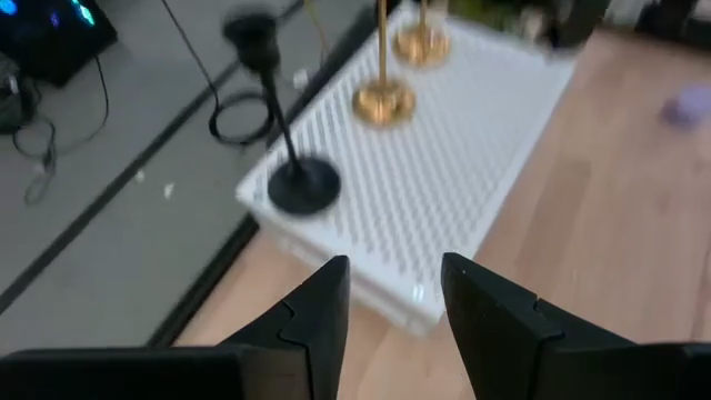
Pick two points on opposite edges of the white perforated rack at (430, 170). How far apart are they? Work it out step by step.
Physical span ≈ 22.0 cm
Edges: (314, 100), (503, 202)
Span in the image = √((503 - 314)² + (202 - 100)²) = 215 px
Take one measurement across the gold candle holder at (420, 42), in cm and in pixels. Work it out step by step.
Physical span ≈ 5.6 cm
Edges: (409, 26), (447, 55)
Span in the image = √((447 - 409)² + (55 - 26)²) = 48 px
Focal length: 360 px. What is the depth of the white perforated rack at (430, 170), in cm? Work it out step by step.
Distance from the camera = focal length · physical span / span in the image = 360 · 22.0 / 215 = 36.8 cm
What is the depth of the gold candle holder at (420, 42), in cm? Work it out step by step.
Distance from the camera = focal length · physical span / span in the image = 360 · 5.6 / 48 = 42.0 cm
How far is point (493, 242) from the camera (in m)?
0.445
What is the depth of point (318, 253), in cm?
33.3
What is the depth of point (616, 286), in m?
0.411
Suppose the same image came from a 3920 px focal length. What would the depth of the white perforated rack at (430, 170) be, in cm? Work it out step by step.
Distance from the camera = focal length · physical span / span in the image = 3920 · 22.0 / 215 = 401.1 cm
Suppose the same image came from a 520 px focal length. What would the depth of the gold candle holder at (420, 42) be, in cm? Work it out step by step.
Distance from the camera = focal length · physical span / span in the image = 520 · 5.6 / 48 = 60.7 cm
